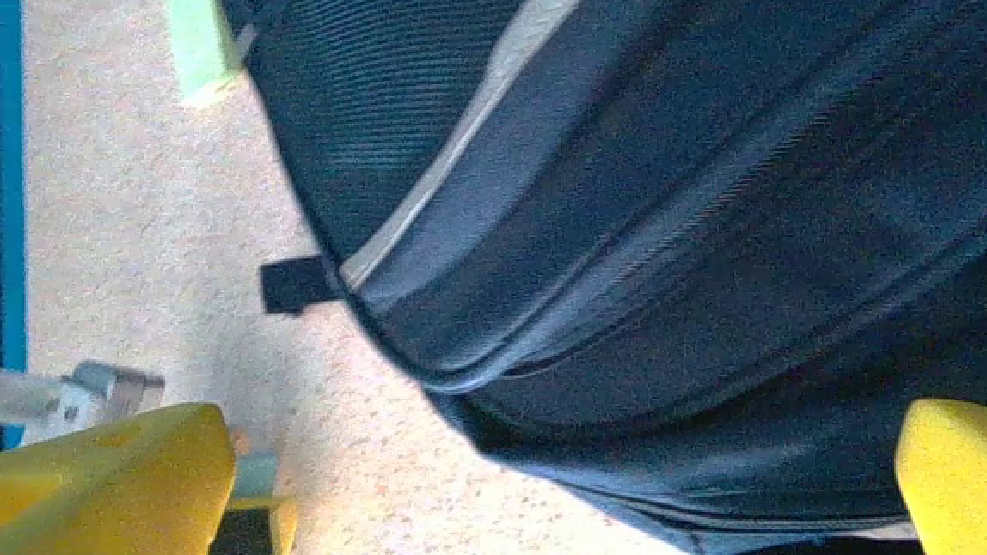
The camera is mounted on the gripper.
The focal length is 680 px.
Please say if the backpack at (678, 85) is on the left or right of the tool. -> right
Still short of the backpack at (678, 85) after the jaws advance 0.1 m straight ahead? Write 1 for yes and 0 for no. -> 0
